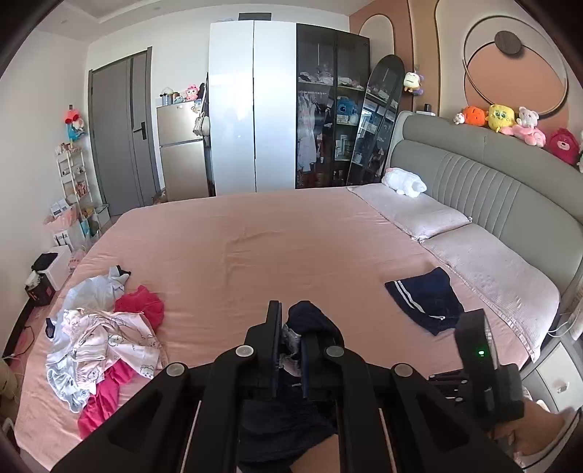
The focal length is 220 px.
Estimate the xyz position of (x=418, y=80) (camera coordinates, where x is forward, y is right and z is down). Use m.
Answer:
(1.093, 0.959, -1.231)

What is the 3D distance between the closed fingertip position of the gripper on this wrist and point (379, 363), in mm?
409

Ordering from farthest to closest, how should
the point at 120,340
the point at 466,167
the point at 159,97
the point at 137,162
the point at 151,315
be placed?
the point at 137,162, the point at 159,97, the point at 466,167, the point at 151,315, the point at 120,340

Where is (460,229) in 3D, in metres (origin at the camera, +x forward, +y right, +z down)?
(0.819, 0.800, -0.087)

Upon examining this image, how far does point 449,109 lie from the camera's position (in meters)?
0.984

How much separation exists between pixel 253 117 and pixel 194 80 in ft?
2.538

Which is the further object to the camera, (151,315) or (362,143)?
(362,143)

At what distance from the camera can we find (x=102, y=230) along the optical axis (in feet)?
6.325

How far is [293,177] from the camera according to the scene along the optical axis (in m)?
2.099

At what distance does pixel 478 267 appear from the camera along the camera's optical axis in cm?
60.5

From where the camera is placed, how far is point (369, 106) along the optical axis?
1826mm

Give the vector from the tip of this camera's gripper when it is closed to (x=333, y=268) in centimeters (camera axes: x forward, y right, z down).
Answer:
(57.6, 14.4, 3.0)

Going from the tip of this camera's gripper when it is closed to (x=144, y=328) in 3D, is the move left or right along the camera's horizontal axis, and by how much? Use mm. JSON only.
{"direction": "left", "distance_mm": 326}

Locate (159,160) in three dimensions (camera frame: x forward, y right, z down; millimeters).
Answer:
(2071, -1445, -983)

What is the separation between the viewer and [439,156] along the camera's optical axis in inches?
41.56

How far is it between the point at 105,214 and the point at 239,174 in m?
1.794

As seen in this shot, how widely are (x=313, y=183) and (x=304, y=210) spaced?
1.287m

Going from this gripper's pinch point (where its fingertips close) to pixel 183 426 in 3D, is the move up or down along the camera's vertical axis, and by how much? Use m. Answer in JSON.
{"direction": "down", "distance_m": 0.022}

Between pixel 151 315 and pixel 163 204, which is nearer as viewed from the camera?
pixel 151 315

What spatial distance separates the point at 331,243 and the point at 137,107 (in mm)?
2532

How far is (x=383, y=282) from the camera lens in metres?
0.645

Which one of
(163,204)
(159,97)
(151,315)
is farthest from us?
(159,97)

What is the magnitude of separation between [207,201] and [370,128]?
1.786 metres

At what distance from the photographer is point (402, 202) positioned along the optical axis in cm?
110.1

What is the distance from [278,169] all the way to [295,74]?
941mm

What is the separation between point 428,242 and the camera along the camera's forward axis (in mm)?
812

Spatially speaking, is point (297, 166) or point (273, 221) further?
point (297, 166)
